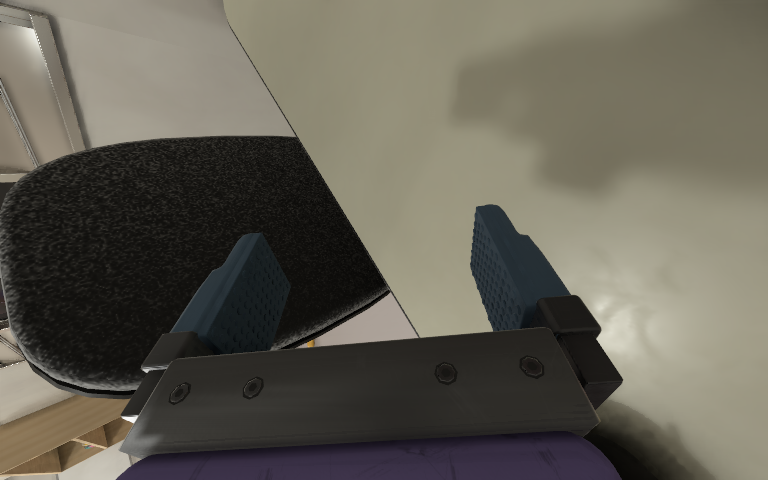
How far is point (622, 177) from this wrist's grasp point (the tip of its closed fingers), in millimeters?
177

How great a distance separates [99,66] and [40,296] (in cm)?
52.0

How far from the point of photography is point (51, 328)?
272 millimetres

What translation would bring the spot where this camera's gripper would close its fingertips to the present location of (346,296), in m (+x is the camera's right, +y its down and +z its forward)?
(-0.054, 0.084, 0.298)

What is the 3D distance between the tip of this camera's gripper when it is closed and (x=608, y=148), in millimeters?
177

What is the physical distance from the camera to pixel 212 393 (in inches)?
2.42

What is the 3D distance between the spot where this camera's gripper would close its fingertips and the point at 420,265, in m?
0.191

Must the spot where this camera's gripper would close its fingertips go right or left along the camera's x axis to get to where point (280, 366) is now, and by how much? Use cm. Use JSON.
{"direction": "left", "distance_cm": 1.9}

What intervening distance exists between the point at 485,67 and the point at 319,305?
0.349m

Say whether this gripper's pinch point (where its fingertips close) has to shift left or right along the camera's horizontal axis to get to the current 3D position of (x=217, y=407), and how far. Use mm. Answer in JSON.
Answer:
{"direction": "left", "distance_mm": 31}

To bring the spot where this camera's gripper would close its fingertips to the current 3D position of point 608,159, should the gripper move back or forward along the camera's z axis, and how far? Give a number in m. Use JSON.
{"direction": "forward", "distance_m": 0.051}

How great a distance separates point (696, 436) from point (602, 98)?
0.232 metres

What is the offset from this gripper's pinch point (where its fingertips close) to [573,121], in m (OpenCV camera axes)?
(0.139, -0.089, 0.060)

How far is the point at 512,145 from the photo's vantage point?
22.2cm

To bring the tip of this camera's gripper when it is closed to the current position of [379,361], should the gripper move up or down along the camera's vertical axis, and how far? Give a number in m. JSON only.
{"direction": "down", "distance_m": 0.023}

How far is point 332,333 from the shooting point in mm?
1398

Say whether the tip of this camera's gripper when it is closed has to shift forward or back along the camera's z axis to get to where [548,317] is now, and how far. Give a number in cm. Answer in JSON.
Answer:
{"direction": "back", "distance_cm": 6.0}

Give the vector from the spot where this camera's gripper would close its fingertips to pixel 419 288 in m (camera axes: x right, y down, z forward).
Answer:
(0.048, 0.053, 0.192)

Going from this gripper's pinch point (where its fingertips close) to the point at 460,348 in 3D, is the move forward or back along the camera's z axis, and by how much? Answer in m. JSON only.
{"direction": "back", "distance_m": 0.070}

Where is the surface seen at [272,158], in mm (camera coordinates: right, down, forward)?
(-222, -162, 540)
